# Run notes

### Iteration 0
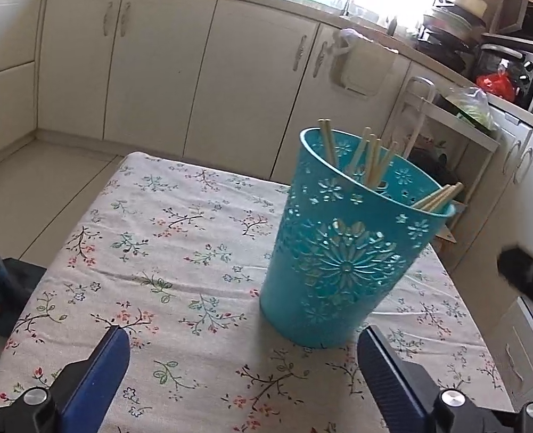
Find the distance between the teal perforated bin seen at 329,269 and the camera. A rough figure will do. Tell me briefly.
Approximately 22 cm.
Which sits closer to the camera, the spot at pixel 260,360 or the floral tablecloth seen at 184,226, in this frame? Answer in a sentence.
The spot at pixel 260,360 is in front.

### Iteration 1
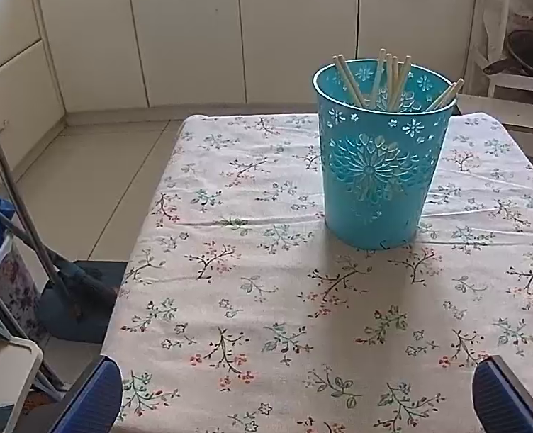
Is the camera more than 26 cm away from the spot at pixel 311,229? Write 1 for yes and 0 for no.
1
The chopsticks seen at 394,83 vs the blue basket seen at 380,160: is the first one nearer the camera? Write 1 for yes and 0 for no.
0
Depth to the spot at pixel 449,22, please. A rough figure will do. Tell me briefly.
About 120 cm.
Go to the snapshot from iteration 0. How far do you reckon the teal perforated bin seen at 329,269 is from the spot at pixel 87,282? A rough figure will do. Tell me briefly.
Best guess: 20 cm.
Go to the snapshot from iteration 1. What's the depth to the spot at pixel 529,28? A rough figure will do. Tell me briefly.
Close to 111 cm.
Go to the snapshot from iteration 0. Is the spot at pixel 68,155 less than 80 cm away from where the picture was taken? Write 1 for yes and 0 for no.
0
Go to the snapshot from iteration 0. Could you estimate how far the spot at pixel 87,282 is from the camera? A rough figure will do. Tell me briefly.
Depth: 25 cm.
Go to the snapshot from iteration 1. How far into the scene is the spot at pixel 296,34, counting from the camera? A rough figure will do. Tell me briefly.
Roughly 133 cm from the viewpoint.
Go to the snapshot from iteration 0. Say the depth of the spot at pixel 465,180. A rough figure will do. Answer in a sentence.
The spot at pixel 465,180 sits about 115 cm away.
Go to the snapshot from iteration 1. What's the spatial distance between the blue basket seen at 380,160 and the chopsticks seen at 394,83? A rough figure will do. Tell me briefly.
roughly 11 cm
